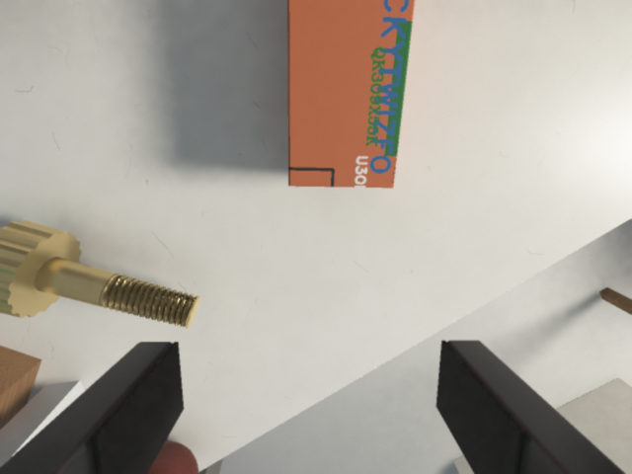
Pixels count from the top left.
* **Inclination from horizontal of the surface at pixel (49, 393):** 90 deg
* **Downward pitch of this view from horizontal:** 70 deg
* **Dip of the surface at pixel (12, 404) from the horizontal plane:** 90 deg
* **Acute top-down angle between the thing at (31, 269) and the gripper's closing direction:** 20 deg
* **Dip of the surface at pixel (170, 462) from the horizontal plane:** 88 deg
